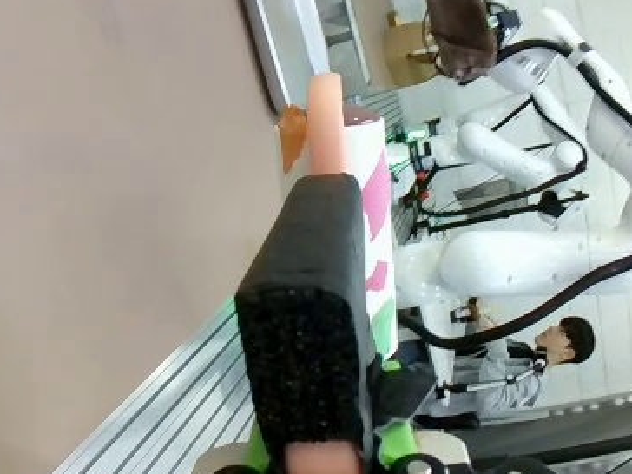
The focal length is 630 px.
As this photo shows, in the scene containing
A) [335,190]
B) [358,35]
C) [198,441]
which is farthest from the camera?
[358,35]

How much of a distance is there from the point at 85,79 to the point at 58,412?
0.248 metres

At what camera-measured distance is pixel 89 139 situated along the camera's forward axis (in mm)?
446

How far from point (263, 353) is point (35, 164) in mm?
343

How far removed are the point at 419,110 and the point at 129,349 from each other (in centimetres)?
353.5

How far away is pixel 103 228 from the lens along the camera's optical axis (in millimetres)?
447

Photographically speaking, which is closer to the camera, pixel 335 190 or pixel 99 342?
pixel 335 190

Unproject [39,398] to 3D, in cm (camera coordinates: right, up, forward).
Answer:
(-17.0, -9.8, 35.1)

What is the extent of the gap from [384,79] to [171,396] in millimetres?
2219

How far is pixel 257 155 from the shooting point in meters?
0.761

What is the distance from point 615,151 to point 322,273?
110.9 cm

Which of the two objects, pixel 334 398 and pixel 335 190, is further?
pixel 335 190

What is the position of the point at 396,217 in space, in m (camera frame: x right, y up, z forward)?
(0.312, 0.074, 2.411)

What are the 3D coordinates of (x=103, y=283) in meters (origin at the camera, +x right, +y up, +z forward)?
(-0.154, -0.033, 0.435)

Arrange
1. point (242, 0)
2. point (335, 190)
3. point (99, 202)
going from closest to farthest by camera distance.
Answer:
point (335, 190) → point (99, 202) → point (242, 0)

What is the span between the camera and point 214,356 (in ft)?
1.884

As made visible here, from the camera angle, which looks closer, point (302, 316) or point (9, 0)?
point (302, 316)

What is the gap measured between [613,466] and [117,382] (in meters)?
4.001

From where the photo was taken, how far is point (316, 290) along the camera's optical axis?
3.75 inches

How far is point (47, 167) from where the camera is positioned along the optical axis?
398mm

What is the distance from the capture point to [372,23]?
249.5cm

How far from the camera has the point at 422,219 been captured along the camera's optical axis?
2666 millimetres

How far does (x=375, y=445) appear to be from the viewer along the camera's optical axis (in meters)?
0.117
